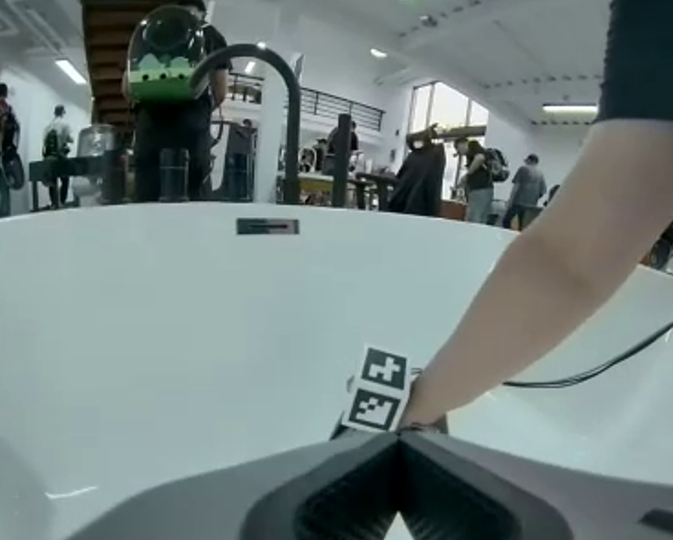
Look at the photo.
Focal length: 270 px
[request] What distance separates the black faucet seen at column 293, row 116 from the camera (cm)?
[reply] 45.8 cm
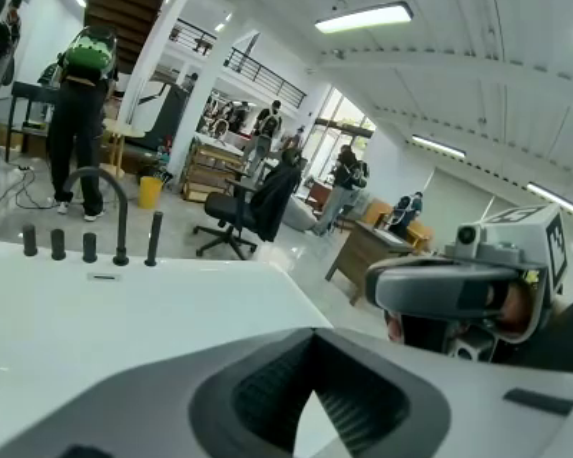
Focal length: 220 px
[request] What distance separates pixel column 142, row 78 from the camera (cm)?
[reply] 227.5 cm
